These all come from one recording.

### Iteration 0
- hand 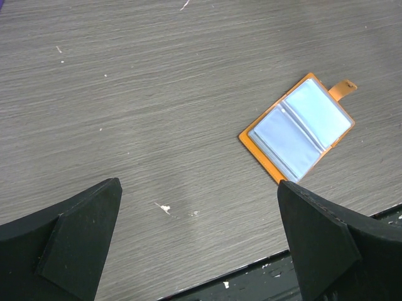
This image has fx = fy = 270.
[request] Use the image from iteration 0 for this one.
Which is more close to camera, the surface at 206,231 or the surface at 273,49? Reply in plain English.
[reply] It's the surface at 206,231.
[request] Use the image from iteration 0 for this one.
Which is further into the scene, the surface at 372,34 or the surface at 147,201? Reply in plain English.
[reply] the surface at 372,34

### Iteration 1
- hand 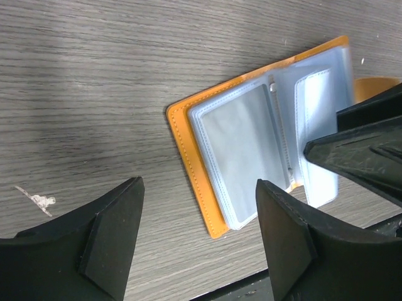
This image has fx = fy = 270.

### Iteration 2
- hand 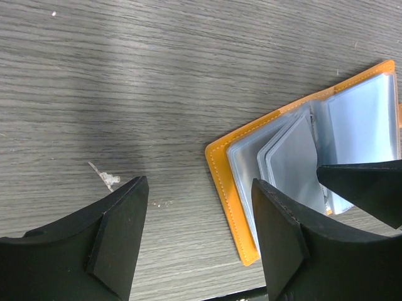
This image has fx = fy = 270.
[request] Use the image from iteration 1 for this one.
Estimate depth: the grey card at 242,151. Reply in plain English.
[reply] 0.188 m, roughly.
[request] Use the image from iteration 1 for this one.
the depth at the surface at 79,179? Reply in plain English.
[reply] It's 0.145 m away.
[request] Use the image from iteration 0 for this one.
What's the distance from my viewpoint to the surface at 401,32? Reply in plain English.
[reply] Around 0.469 m.
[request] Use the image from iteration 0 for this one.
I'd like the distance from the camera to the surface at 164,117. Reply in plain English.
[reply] The surface at 164,117 sits about 0.360 m away.
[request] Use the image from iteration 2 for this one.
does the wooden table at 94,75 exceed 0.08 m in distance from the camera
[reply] yes
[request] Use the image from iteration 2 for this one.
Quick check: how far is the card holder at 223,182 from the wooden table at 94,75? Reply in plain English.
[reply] Just about 0.096 m.
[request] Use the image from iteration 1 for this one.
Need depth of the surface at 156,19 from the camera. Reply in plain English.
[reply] Roughly 0.147 m from the viewpoint.
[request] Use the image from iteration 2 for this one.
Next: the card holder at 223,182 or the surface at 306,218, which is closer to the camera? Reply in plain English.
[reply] Closer: the surface at 306,218
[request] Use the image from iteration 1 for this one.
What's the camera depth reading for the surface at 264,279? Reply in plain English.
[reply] Estimated at 0.248 m.
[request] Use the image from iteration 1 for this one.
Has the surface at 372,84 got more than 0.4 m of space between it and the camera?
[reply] no
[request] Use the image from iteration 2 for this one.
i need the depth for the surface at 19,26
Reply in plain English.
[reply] Estimated at 0.116 m.
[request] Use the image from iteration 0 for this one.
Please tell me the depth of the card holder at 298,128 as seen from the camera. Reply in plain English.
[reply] Somewhere near 0.380 m.
